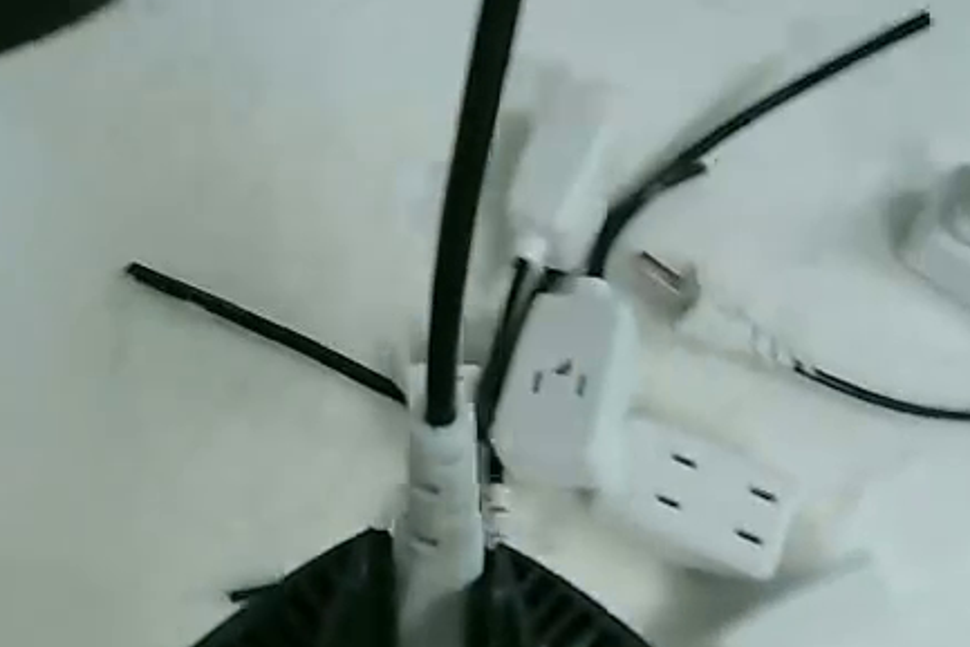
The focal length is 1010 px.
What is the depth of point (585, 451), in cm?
25.8
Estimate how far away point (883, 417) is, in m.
0.294
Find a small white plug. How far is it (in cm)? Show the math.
Pixel: (561, 180)
Edge pixels: (520, 158), (609, 188)
Size in the image = √((609 - 520)² + (188 - 158)²) = 94 px
Real size ≈ 2.8 cm
Distance = focal length × real size / size in the image = 1010 × 2.8 / 94 = 30.1 cm
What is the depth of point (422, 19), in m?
0.318
